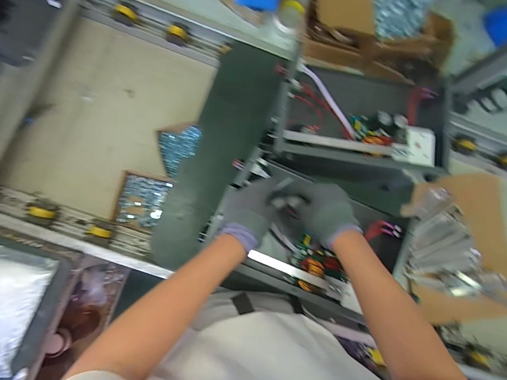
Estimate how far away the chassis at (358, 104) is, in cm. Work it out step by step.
Opposite edges: (291, 90), (449, 138)
Physical span ~ 35.5 cm
Span in the image = sqrt((449 - 291)**2 + (138 - 90)**2) = 165 px
Focal length ~ 270 px
Distance from the camera = focal length * physical span / span in the image = 270 * 35.5 / 165 = 58.1 cm
